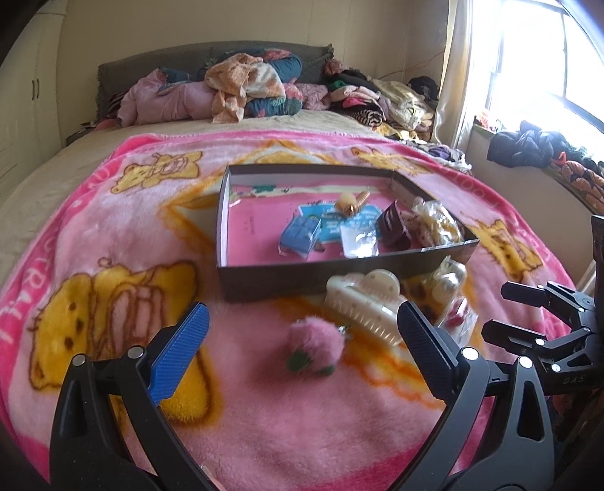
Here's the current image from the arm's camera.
Who is nearer to the camera, the spot at (x=399, y=279) or the spot at (x=213, y=220)?
Options: the spot at (x=213, y=220) | the spot at (x=399, y=279)
=> the spot at (x=399, y=279)
I want the depth gap: how far behind the spot at (x=421, y=366) is the spot at (x=381, y=370)? Roughly is fine.
=> 3 in.
Find the distance between the spot at (x=213, y=93) and the camera.
Options: 37 in | 79 in
=> 37 in
How far away from the viewer does the spot at (x=190, y=103) sit?
Options: 66 in | 217 in | 120 in | 37 in
=> 37 in
How far from the spot at (x=421, y=366) is the spot at (x=190, y=103)?
Options: 51 in | 11 in | 112 in | 23 in
=> 51 in
Not the pixel distance, the real one: how far is the spot at (x=213, y=93) from the spot at (x=247, y=393)?
Options: 49 in | 25 in | 35 in
=> 49 in
Could you tell me how far apart the spot at (x=399, y=279) and the spot at (x=381, y=370) really are?
Options: 4 in | 9 in
=> 4 in
